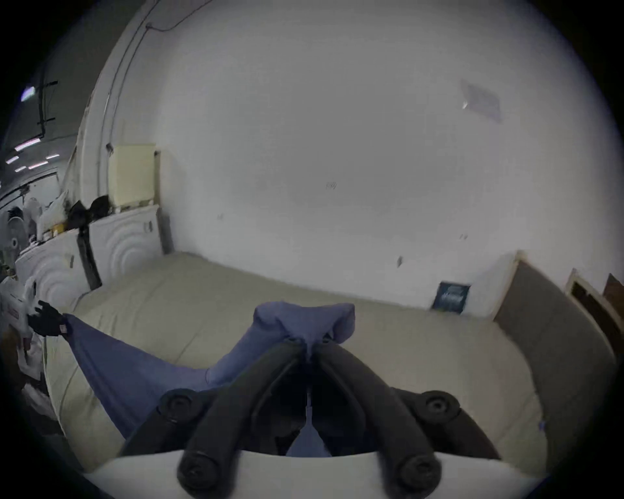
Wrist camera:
> Is pixel (x=442, y=285) less than 15 inches away from where the picture was taken?
no
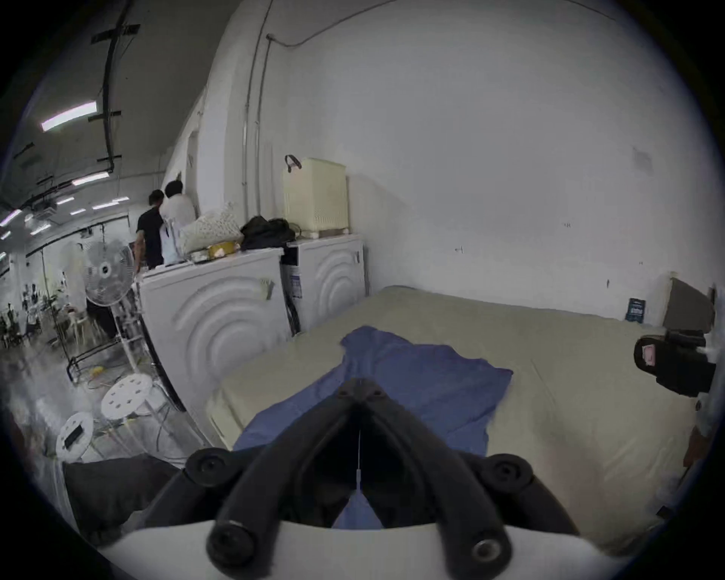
> Is pixel (x=327, y=260) less than 20 inches away from where the picture was taken?
no
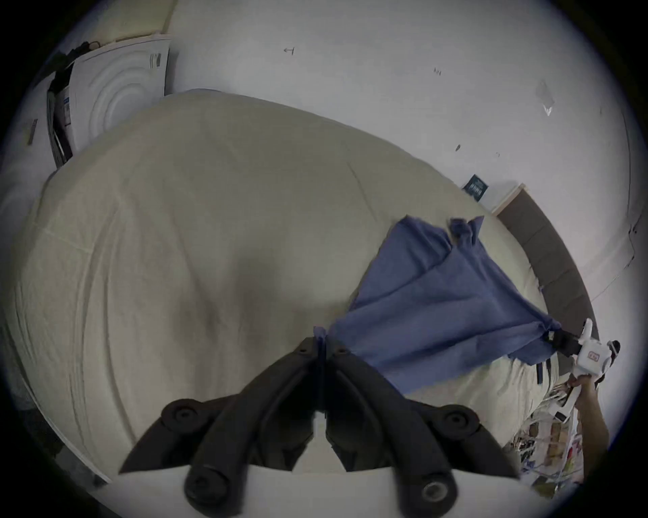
> Is pixel (x=368, y=188) less than 30 inches away from where the picture was taken?
yes
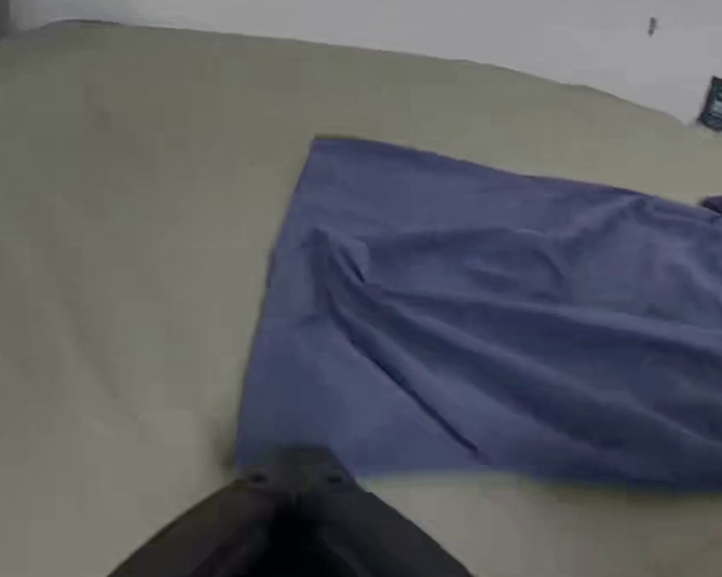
> Is pixel (x=243, y=138) less than 13 inches away from where the picture was taken?
no
